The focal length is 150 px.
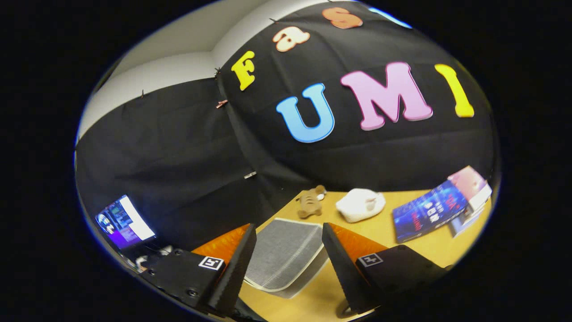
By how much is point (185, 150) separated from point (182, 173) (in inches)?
8.28

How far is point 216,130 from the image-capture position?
1.11m

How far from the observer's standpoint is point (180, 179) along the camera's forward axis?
838mm

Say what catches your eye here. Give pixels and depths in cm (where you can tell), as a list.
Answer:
- small brown plush toy (310, 203): 70.6 cm
- storage box (283, 257): 30.8 cm
- lit screen (125, 221)
- wooden table (386, 232): 38.0 cm
- white shoe (361, 205): 48.0 cm
- blue glossy book (426, 214)

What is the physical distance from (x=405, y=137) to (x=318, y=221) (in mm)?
602

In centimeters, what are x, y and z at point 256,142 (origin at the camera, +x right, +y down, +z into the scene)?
(-27.1, -22.6, 115.9)

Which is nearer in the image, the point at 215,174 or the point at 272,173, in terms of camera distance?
the point at 215,174

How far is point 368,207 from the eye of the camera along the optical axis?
0.47 meters

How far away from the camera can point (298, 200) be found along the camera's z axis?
911 mm

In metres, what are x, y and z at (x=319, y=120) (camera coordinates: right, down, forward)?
(0.158, -0.278, 0.733)

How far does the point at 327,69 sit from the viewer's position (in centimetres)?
55.3

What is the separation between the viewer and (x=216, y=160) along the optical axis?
1050mm

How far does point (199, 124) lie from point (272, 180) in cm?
83.9

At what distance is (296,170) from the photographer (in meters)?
1.03

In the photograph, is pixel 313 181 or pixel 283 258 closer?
pixel 283 258

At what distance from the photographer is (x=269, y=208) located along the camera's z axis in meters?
1.21

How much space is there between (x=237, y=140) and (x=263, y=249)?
1.07 m

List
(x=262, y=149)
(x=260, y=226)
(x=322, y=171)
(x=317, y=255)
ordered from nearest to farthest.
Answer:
(x=317, y=255)
(x=260, y=226)
(x=322, y=171)
(x=262, y=149)
